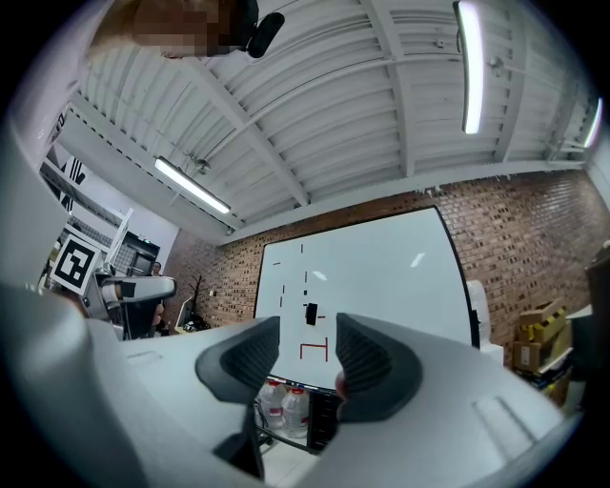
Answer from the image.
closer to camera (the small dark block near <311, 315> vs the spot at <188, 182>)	the small dark block near <311, 315>
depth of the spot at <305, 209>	217 cm
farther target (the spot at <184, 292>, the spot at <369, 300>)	the spot at <184, 292>
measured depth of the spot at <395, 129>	122 cm
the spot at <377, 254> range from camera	70 cm
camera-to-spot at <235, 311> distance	194 cm
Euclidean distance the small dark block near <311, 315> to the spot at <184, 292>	420 cm
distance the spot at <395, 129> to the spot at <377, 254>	158 cm
